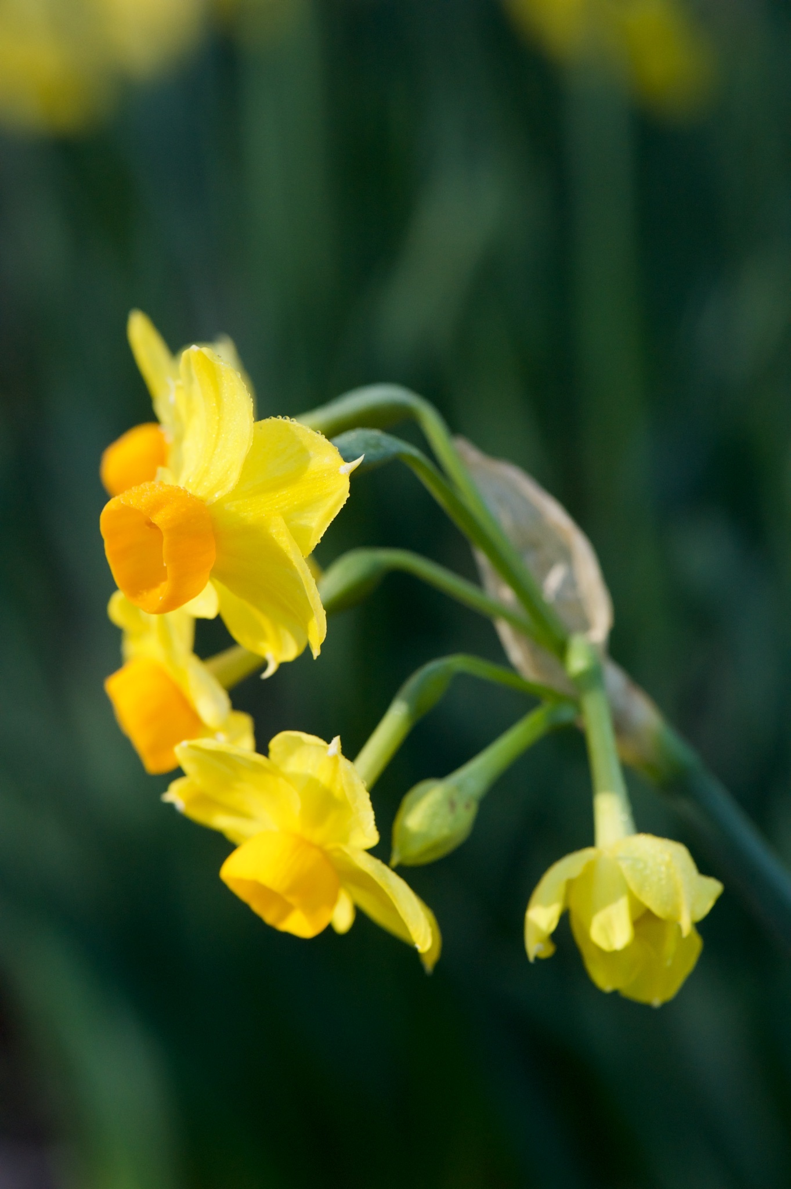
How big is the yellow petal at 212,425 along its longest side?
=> 1.5cm
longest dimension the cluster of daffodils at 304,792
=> 7.6cm
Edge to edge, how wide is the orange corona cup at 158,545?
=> 1.3cm
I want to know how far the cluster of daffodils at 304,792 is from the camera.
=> 15.7cm
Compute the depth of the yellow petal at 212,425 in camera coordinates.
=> 15.2cm
